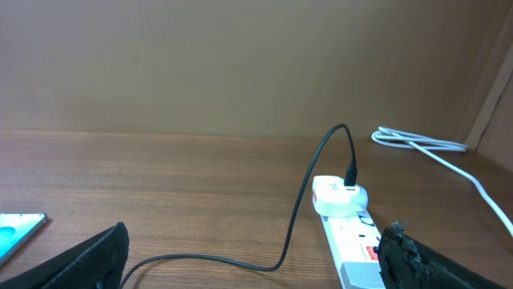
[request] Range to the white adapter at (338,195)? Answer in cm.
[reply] 34.4cm
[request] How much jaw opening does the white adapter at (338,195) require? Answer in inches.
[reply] 2.8in
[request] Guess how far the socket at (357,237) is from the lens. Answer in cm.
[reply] 31.7cm
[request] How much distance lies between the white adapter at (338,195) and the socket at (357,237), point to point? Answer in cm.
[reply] 5.5cm
